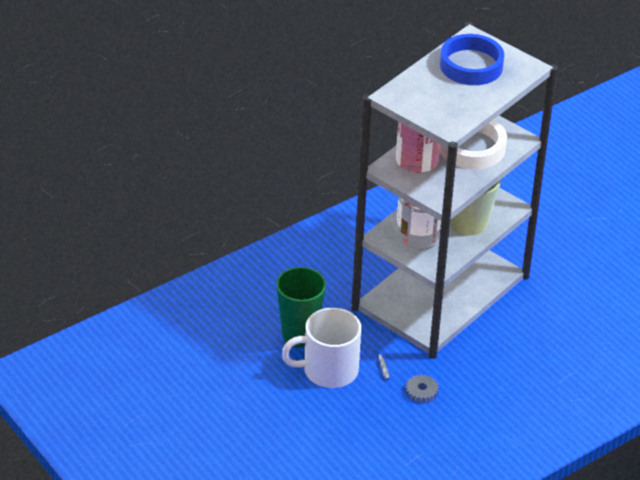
[request] Which of these two is further from the camera: point (149, 1), the gear at (424, 384)?
[reply] point (149, 1)
[request] Which of these two is further from the camera: the cup at (298, 300), point (533, 47)?
[reply] point (533, 47)
[request] Which of these two is further from the camera: point (510, 52), point (83, 293)?
[reply] point (83, 293)
